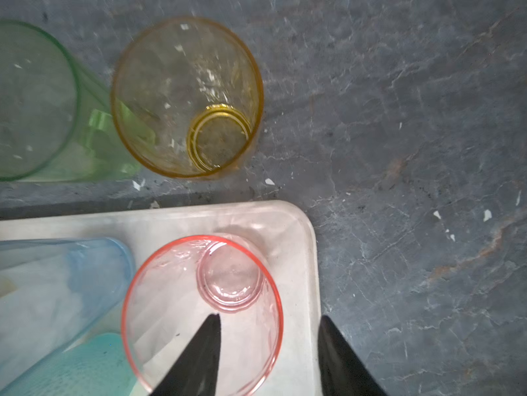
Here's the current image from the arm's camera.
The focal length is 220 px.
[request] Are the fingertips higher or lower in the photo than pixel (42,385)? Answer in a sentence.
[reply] The fingertips are higher in the photo.
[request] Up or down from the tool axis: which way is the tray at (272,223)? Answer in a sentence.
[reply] In the gripper frame, the vertical direction toward the tray at (272,223) is down.
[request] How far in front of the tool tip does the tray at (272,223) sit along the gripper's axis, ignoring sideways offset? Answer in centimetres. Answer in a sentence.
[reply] The tray lies ahead of the gripper tips, along the gripper axis, by 11.2 cm.
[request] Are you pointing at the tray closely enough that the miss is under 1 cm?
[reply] No.
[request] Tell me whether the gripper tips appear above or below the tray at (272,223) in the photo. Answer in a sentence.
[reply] The gripper tips appear below the tray at (272,223) in the photo.
